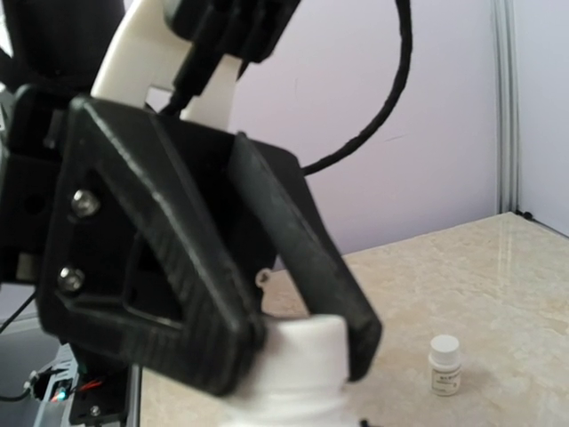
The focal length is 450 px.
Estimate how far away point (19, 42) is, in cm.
17.0
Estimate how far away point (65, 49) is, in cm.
17.0
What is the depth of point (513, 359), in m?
0.47
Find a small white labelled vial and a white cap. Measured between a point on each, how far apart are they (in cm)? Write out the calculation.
Small white labelled vial: at (445, 364), depth ≈ 42.3 cm
White cap: at (445, 346), depth ≈ 42.8 cm
Offset in the image plane ≈ 1.7 cm
Depth offset = 42.8 - 42.3 = 0.5 cm
Total distance = √(offset in the image plane² + depth offset²) = √(1.7² + 0.5²) = 1.8 cm
